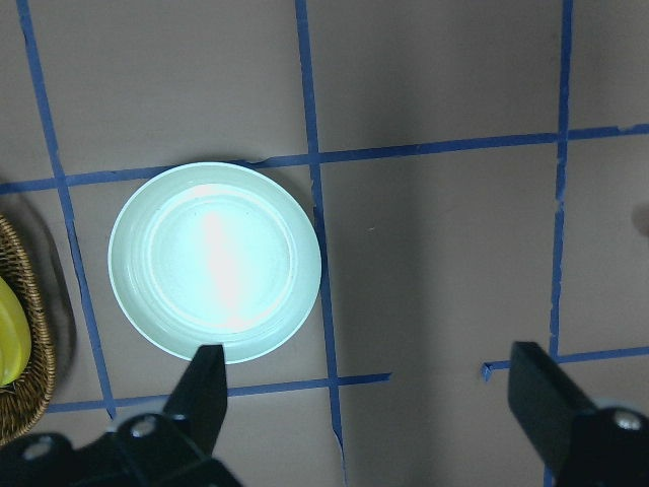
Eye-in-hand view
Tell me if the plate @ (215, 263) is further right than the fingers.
nope
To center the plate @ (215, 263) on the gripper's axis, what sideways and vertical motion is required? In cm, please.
13.2 centimetres left / 4.4 centimetres down
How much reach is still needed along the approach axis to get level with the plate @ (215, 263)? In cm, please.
29.7 centimetres
